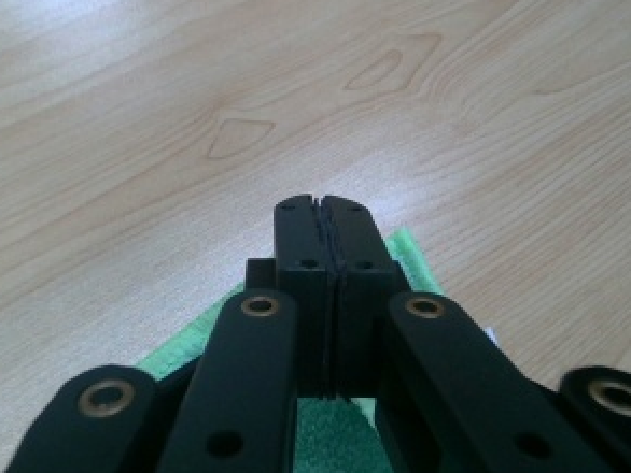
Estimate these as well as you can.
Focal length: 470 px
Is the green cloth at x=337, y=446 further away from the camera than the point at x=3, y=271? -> no
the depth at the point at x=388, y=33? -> approximately 0.224 metres
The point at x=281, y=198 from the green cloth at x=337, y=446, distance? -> approximately 0.091 metres
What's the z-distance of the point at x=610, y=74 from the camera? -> approximately 0.239 metres
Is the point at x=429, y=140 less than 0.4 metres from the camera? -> yes
